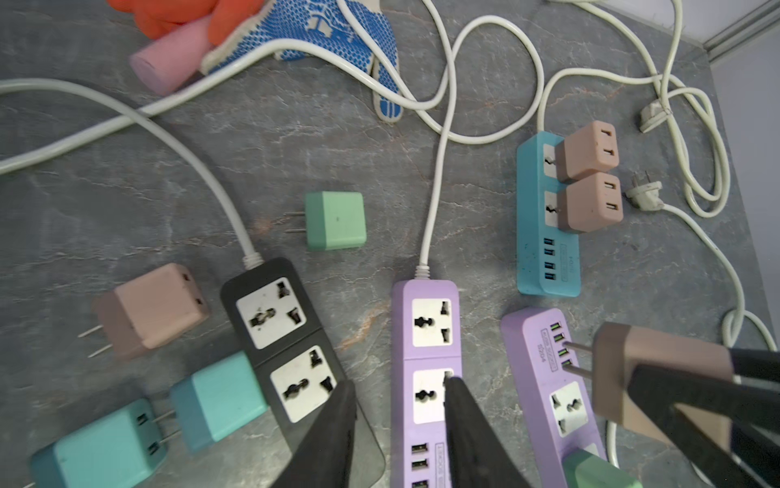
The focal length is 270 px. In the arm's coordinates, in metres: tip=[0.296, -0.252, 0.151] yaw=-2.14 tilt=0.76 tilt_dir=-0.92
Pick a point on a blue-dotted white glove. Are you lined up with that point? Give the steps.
Blue-dotted white glove: at (337, 33)
Spot straight below the gripper: (341, 348)
Error right in the picture ≈ -0.016 m
Error up in the picture ≈ 0.262 m
Picture right, in the arm's axes = (cos(yaw), sin(yaw)) = (cos(-2.14), sin(-2.14)) = (-0.539, -0.842)
Picture up, in the arm's axes = (-sin(yaw), cos(yaw)) = (0.842, -0.539)
Move = error right * picture right + error up * picture up = -0.016 * (-0.539, -0.842) + 0.262 * (0.842, -0.539) = (0.229, -0.128) m
New position = tip + move = (0.296, -0.252) + (0.229, -0.128) = (0.525, -0.380) m
Distance to move = sqrt(0.229^2 + (-0.128)^2) = 0.262 m
Lined up (within 0.02 m)? 0.262 >= 0.02, so no
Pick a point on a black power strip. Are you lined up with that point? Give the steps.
Black power strip: at (253, 279)
Spot straight below the gripper: (341, 348)
Error right in the picture ≈ -0.065 m
Error up in the picture ≈ 0.048 m
Picture right, in the arm's axes = (cos(yaw), sin(yaw)) = (cos(-2.14), sin(-2.14)) = (-0.539, -0.842)
Picture up, in the arm's axes = (-sin(yaw), cos(yaw)) = (0.842, -0.539)
Move = error right * picture right + error up * picture up = -0.065 * (-0.539, -0.842) + 0.048 * (0.842, -0.539) = (0.075, 0.029) m
New position = tip + move = (0.296, -0.252) + (0.075, 0.029) = (0.371, -0.223) m
Distance to move = sqrt(0.075^2 + 0.029^2) = 0.080 m
Lined up (within 0.02 m)? 0.080 >= 0.02, so no
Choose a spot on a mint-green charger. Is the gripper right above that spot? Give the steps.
Mint-green charger: at (599, 469)
Spot straight below the gripper: (341, 348)
Error right in the picture ≈ 0.189 m
Error up in the picture ≈ -0.083 m
Picture right, in the arm's axes = (cos(yaw), sin(yaw)) = (cos(-2.14), sin(-2.14)) = (-0.539, -0.842)
Picture up, in the arm's axes = (-sin(yaw), cos(yaw)) = (0.842, -0.539)
Move = error right * picture right + error up * picture up = 0.189 * (-0.539, -0.842) + (-0.083) * (0.842, -0.539) = (-0.172, -0.114) m
New position = tip + move = (0.296, -0.252) + (-0.172, -0.114) = (0.124, -0.366) m
Distance to move = sqrt((-0.172)^2 + (-0.114)^2) = 0.206 m
Lined up (within 0.02 m)? 0.206 >= 0.02, so no
